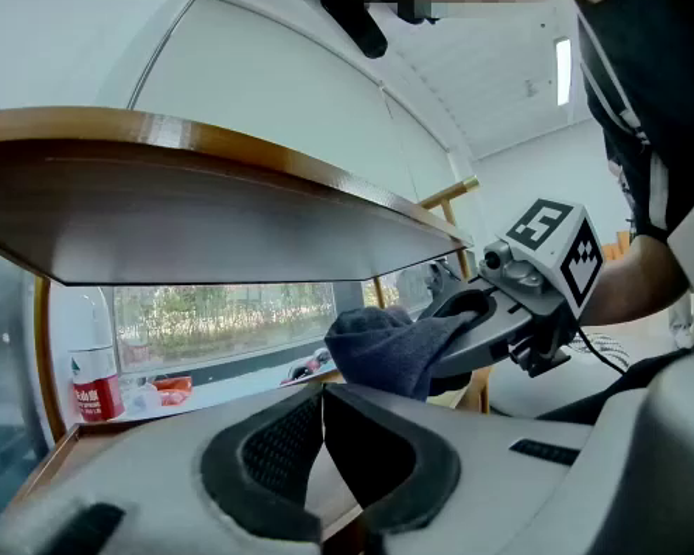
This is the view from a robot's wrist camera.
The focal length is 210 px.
**Is the surface at (384, 153) less than 800 mm away from where the picture was taken? (Y/N)**
N

**I'd like the distance from the camera to the surface at (416, 99). Use mm.**
2107 mm

**Does the surface at (305, 315) or the surface at (426, 267) sit farther from the camera?**
the surface at (426, 267)

**In this picture, how far from the camera is the surface at (278, 107)? Use mm.**
802 mm

**The surface at (305, 315) from the surface at (384, 153), distance? Use mm.**
1245 mm

